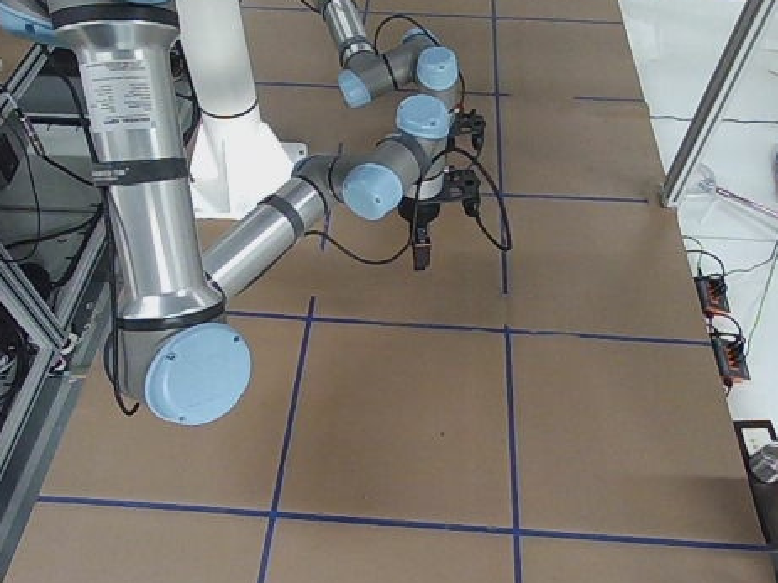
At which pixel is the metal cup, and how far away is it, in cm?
(768, 462), 108.6 cm
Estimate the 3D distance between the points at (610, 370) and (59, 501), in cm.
100.6
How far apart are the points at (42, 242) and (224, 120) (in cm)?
141.9
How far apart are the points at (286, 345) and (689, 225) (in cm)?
105.6
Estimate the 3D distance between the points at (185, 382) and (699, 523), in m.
0.846
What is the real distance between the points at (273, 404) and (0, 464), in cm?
123.6
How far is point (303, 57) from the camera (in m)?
1.789
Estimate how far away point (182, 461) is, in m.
1.079
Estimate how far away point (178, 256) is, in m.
0.649
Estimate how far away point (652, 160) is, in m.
1.538
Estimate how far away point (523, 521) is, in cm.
101.4
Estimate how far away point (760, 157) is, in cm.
170.8
